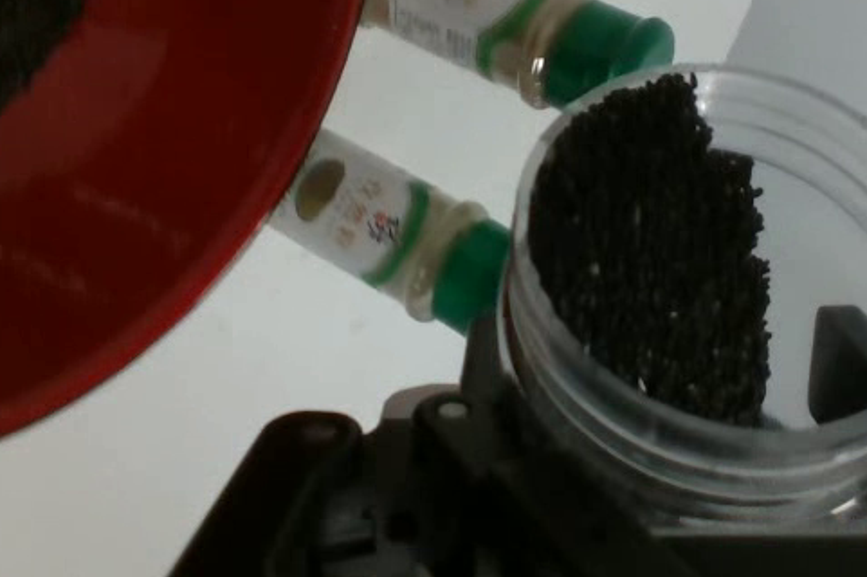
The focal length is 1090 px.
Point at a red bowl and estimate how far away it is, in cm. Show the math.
Pixel: (82, 217)
Opposite edges: (42, 70), (272, 201)
Size in pixels = sqrt((272 - 42)^2 + (201 - 70)^2) = 265 px
Actual size: about 5.6 cm
Depth = focal length * actual size / size in pixels = 1090 * 5.6 / 265 = 23.0 cm
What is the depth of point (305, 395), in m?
0.441
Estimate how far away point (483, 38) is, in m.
0.311
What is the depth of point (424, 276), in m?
0.303
